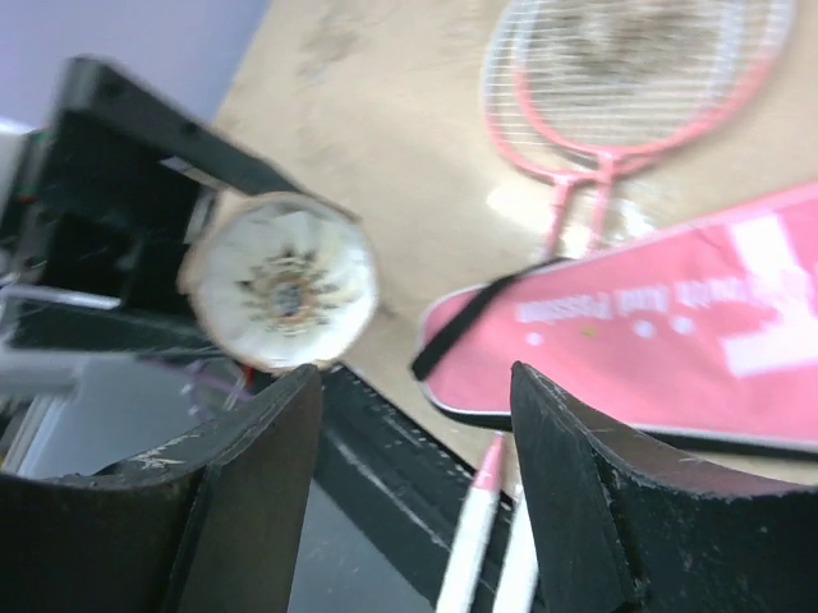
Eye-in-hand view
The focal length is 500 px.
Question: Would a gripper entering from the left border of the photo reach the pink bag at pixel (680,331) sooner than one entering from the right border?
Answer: no

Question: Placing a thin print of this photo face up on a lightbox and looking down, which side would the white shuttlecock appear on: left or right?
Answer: left

